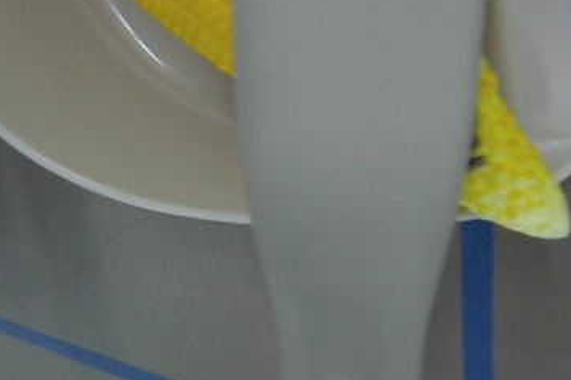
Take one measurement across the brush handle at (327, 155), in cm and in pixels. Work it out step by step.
Physical span ≈ 3.2 cm
Endpoints: (242, 155), (467, 155)
Span in pixels = 467 − 242 = 225 px
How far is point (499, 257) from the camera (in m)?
0.222
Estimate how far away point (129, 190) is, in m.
0.196
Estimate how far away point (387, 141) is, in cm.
10.0
